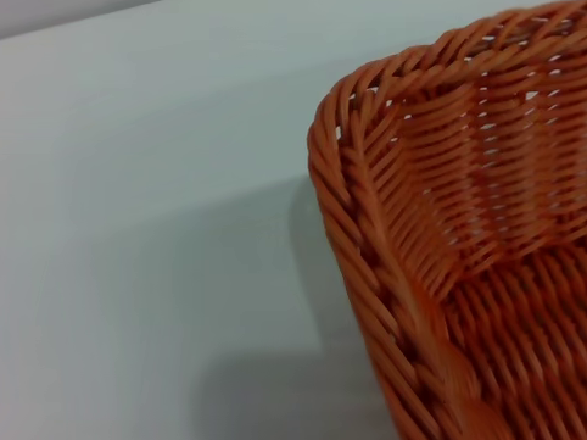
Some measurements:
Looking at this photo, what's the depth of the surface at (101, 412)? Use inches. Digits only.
11
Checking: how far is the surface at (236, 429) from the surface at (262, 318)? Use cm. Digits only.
4
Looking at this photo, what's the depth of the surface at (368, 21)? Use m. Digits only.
0.36
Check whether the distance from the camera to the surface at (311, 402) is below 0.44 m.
Yes.
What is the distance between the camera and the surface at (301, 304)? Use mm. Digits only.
296
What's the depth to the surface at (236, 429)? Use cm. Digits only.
27
